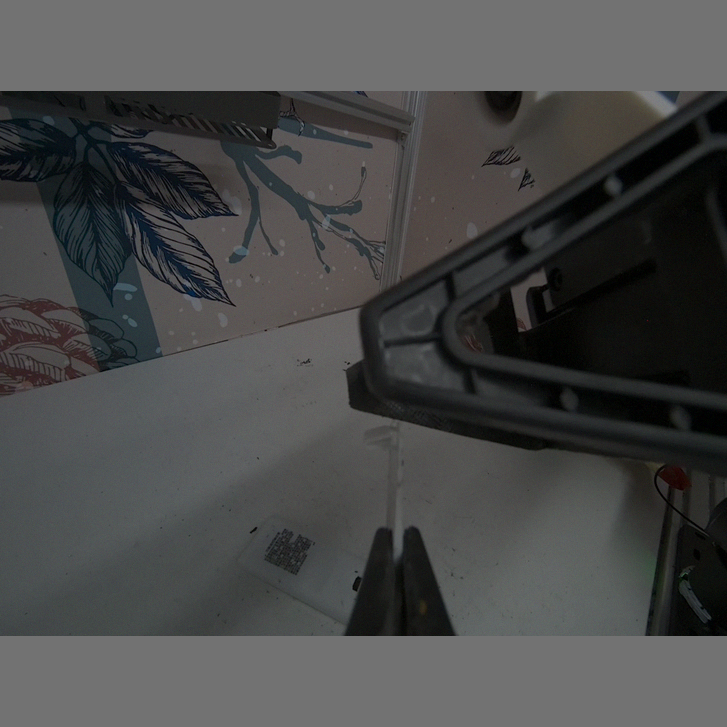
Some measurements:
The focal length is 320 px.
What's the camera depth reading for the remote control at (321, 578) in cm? 29.6 centimeters.
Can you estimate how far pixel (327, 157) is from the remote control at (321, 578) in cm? 69.5 centimeters.
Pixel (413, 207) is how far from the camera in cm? 80.9 centimeters.
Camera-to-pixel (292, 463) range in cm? 42.4 centimeters.
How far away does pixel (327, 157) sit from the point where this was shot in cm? 67.5 centimeters.
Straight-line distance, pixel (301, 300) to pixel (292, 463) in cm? 44.1 centimeters.
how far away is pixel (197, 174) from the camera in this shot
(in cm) 55.2 centimeters.
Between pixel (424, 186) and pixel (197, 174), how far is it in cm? 48.5 centimeters.
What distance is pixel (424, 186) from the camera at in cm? 76.6 centimeters.
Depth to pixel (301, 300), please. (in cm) 77.7 centimeters.
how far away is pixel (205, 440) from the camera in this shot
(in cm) 44.4 centimeters.
